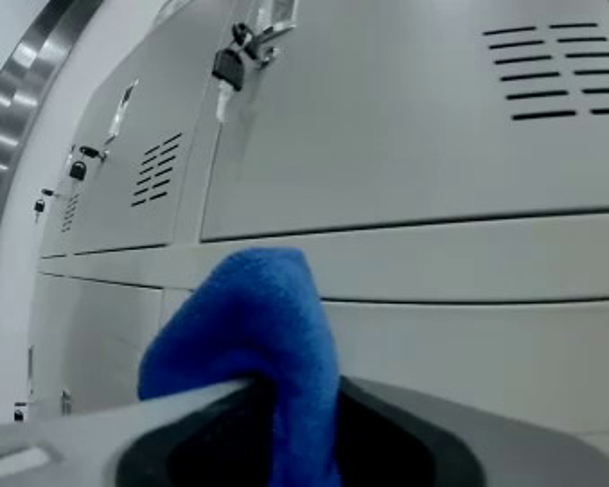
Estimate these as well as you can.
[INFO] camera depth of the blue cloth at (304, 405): 8.6 cm
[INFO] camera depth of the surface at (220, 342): 9.8 cm
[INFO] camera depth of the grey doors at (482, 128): 9.8 cm
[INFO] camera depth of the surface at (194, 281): 16.3 cm
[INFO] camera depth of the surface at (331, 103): 14.1 cm
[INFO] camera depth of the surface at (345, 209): 12.2 cm
